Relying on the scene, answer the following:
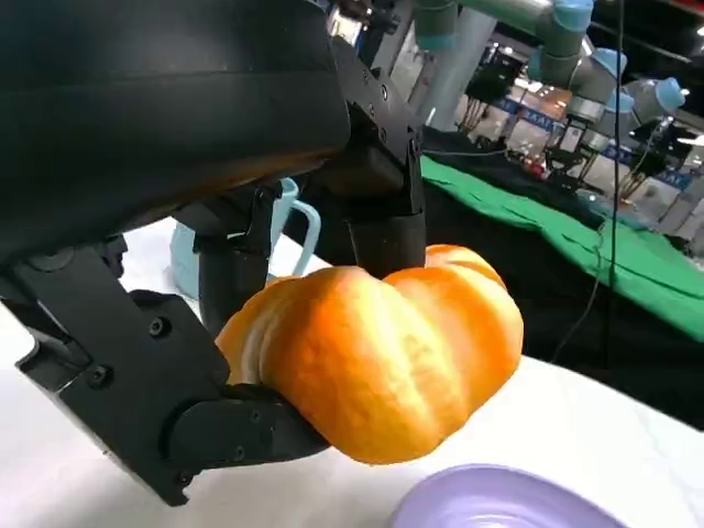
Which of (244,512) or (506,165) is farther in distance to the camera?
(506,165)

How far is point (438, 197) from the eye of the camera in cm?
65.1

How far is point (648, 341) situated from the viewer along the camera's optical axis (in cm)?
61.9

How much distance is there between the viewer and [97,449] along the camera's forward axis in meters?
0.19

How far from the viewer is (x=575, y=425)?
36.1cm

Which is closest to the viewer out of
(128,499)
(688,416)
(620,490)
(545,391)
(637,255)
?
(128,499)

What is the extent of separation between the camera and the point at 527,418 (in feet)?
1.12

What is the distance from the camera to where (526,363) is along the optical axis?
430 mm

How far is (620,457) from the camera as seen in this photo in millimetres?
345

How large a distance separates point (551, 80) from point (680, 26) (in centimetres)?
366.1

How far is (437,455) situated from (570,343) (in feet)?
1.49

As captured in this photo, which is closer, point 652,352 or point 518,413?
point 518,413

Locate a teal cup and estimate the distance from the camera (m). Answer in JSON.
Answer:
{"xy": [312, 233], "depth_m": 0.307}

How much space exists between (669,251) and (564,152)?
0.34 m

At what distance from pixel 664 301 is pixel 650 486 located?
38.2 centimetres

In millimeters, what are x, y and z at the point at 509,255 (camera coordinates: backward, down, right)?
(-635, -15, 222)

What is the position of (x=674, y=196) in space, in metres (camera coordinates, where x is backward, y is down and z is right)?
(-5.111, -0.831, 3.782)

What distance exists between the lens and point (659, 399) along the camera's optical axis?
0.62 m
